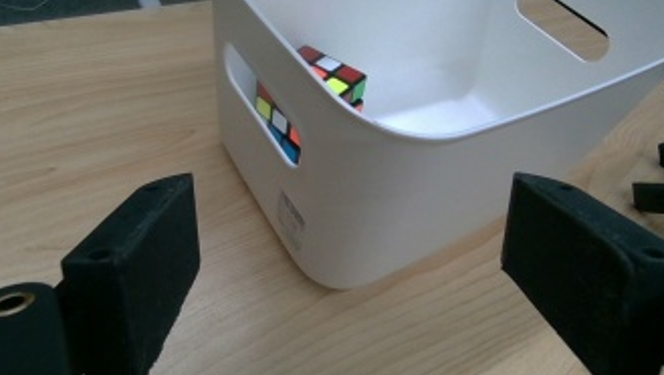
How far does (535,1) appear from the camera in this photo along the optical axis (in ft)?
1.950

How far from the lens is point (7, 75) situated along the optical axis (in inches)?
12.96

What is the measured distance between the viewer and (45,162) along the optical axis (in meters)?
0.289

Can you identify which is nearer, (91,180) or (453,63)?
(91,180)

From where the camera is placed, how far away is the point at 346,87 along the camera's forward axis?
29.8cm

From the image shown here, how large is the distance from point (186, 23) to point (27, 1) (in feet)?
4.669

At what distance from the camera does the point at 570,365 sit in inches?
10.96

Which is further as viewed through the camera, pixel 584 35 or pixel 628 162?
pixel 584 35

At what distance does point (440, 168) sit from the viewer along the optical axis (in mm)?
176

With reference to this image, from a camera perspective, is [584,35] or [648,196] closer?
[648,196]

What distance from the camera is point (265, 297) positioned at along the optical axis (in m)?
0.264

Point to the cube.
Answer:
[334,77]

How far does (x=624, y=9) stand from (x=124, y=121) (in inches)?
14.26

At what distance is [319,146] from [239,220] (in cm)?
13.1

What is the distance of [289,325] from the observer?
0.257 metres

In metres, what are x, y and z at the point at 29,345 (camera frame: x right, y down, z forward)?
(-0.038, 0.020, 0.053)

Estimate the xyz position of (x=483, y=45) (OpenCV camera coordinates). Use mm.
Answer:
(135, -128, 396)

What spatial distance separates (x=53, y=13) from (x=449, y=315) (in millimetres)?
1646
